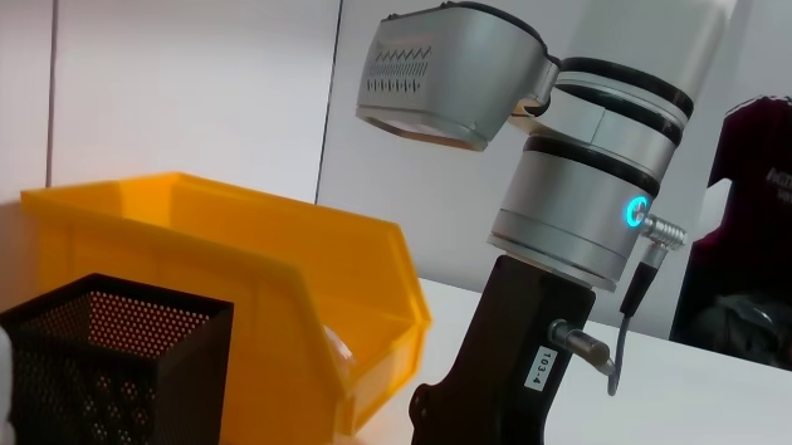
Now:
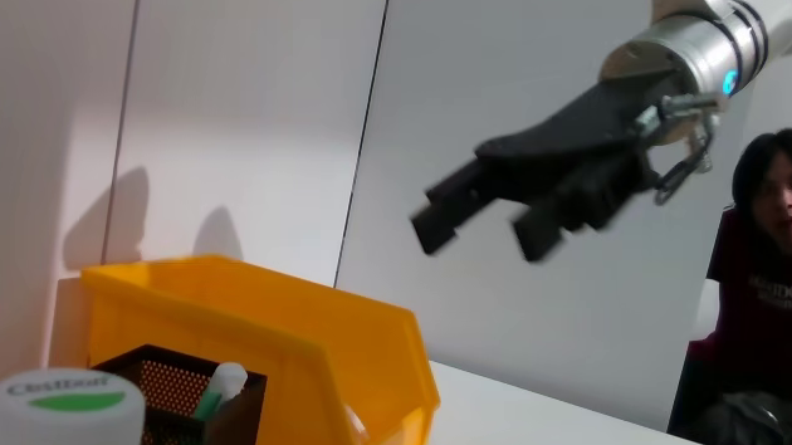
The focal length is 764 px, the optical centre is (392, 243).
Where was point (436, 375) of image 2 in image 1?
[426, 292]
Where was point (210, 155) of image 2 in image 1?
[163, 60]
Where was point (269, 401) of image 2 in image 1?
[242, 330]
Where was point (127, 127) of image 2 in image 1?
[62, 26]
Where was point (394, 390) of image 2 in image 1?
[381, 311]
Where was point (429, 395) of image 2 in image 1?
[420, 314]
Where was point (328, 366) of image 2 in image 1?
[305, 288]
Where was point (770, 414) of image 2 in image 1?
[764, 315]
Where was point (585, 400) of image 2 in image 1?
hidden
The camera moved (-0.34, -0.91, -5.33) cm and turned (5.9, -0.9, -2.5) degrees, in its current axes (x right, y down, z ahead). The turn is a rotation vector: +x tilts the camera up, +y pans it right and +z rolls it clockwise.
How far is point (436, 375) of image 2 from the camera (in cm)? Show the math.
Same point in image 1: (426, 292)
Lens distortion: small
With the camera's turn undone = (426, 292) rotated by (-5.9, 0.9, 2.5) degrees = (435, 374)
Disparity in x = 435 - 436 = -1 px, too small to triangulate
Estimated depth ≈ 82.8 cm
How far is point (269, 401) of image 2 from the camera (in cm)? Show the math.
Same point in image 1: (242, 330)
Lens distortion: small
With the camera's turn undone = (242, 330) rotated by (-5.9, 0.9, 2.5) degrees = (247, 404)
Disparity in x = 247 - 269 = -22 px
Pixels from centre = 247 - 392 = -145 px
Depth = (focal length × move right - pixels from centre × move ahead) / disparity = (764 × (-0.34) - (-145) × (-5.33)) / (-22) = (-259.76 - 772.85) / (-22) = -1032.61 / (-22) = 46.9 cm
